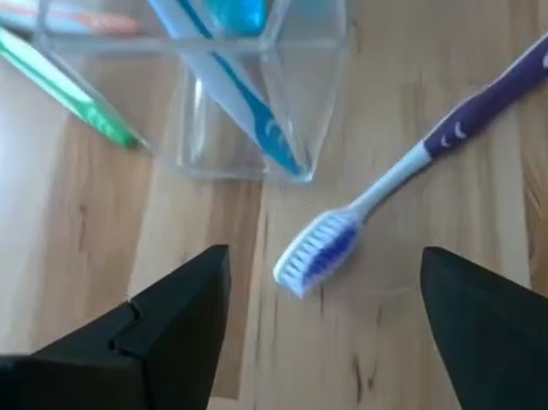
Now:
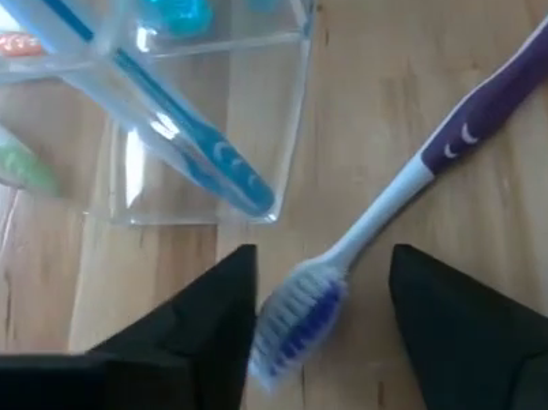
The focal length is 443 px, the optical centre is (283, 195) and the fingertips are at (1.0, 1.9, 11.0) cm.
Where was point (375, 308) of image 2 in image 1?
[383, 248]
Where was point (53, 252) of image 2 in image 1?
[124, 194]
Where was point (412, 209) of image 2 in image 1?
[414, 181]
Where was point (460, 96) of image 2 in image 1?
[455, 103]
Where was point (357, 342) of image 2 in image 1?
[365, 273]
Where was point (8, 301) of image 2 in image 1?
[82, 231]
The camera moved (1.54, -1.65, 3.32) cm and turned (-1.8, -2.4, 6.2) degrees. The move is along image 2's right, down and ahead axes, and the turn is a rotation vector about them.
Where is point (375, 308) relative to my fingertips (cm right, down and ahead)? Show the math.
Same point in image 1: (383, 248)
Lens distortion: small
With the camera's turn undone = (383, 248) rotated by (1.8, 2.4, -6.2) degrees = (407, 222)
Shift in y = 222 - 308 = -86 px
Pixels from centre = 222 - 195 = 27 px
Depth = (focal length × move down - pixels from centre × move ahead) / shift = (443 × (-1.65) - 27 × 3.32) / (-86) = (-730.95 - 89.64) / (-86) = -820.59 / (-86) = 9.5 cm
Right of the camera = (x - centre x) × depth / focal length = (375 - 283) × 9.5 / 443 = 2.0 cm
Down from the camera = (y - centre y) × depth / focal length = (308 - 195) × 9.5 / 443 = 2.4 cm
From the fingertips = (right, down, depth) - fingertips = (2.0, 2.4, 9.5) - (1.0, 1.9, 11.0) = (1.0, 0.5, -1.5) cm
Between the fingers? yes
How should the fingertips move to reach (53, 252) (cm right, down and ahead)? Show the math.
Same point in image 1: (124, 194)
Lens distortion: small
With the camera's turn undone = (124, 194) rotated by (1.8, 2.4, -6.2) degrees = (145, 196)
Shift in x = 145 - 53 = 92 px
Pixels from centre = 145 - 283 = -138 px
Depth = (focal length × move right - pixels from centre × move ahead) / shift = (443 × 1.54 - (-138) × 3.32) / 92 = (682.22 - (-458.16)) / 92 = 1140.38 / 92 = 12.4 cm
Right of the camera = (x - centre x) × depth / focal length = (53 - 283) × 12.4 / 443 = -6.4 cm
Down from the camera = (y - centre y) × depth / focal length = (252 - 195) × 12.4 / 443 = 1.6 cm
From the fingertips = (right, down, depth) - fingertips = (-6.4, 1.6, 12.4) - (1.0, 1.9, 11.0) = (-7.4, -0.3, 1.4) cm
Between the fingers? no
